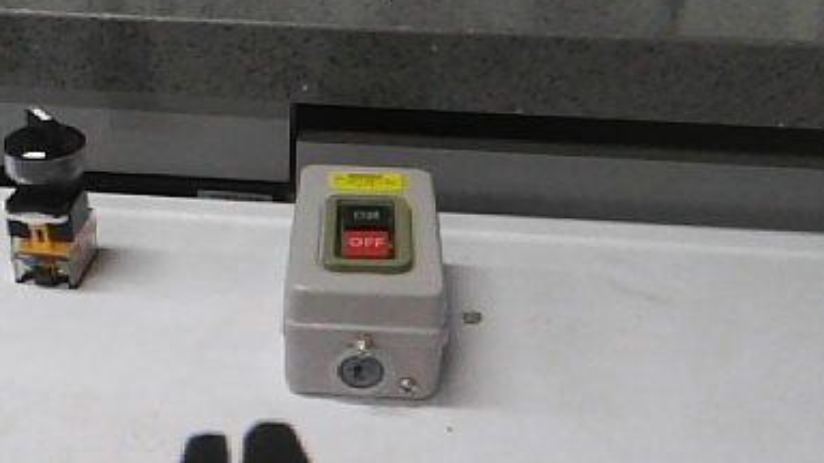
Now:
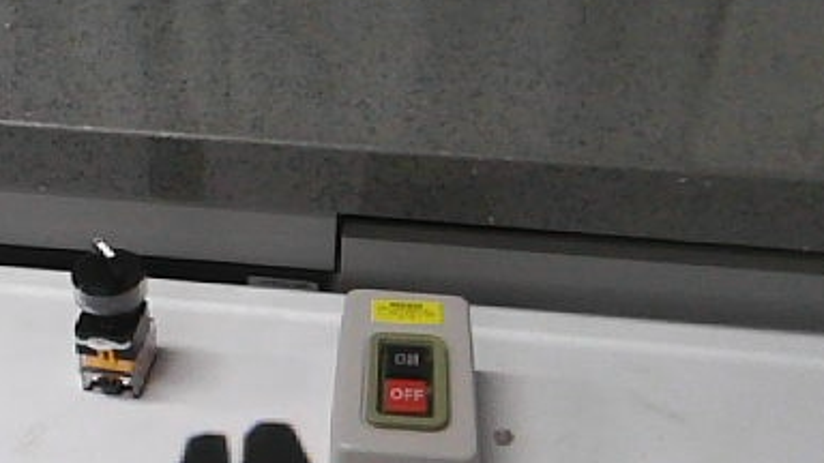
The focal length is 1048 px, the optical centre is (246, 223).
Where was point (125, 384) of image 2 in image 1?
[61, 274]
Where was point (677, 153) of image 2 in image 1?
[644, 26]
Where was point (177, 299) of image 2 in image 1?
[121, 208]
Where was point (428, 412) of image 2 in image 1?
[389, 256]
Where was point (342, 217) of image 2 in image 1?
[296, 108]
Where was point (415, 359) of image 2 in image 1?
[375, 215]
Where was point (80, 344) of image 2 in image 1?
[12, 222]
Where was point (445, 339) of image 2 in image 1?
[407, 200]
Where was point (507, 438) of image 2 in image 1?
[476, 318]
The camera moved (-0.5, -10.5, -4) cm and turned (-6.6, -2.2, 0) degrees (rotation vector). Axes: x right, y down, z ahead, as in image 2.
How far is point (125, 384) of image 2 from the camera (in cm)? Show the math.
Same point in image 1: (61, 274)
Lens distortion: small
Corrected for the turn = (61, 274) rotated by (6.6, 2.2, 0) degrees = (102, 153)
Shift in y = 153 - 384 = -231 px
Pixels from centre = 153 - 223 = -70 px
Depth = (focal length × move down - pixels from centre × move ahead) / shift = (1048 × (-10.5) - (-70) × (-4)) / (-231) = (-11004 - 280) / (-231) = -11284 / (-231) = 48.8 cm
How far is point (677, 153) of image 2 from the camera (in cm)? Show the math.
Same point in image 1: (644, 26)
Lens distortion: small
Corrected for the turn = (644, 26) rotated by (6.6, 2.2, 0) degrees = (703, -107)
Shift in y = -107 - 153 = -260 px
Pixels from centre = -107 - 223 = -330 px
Depth = (focal length × move down - pixels from centre × move ahead) / shift = (1048 × (-10.5) - (-330) × (-4)) / (-260) = (-11004 - 1320) / (-260) = -12324 / (-260) = 47.4 cm
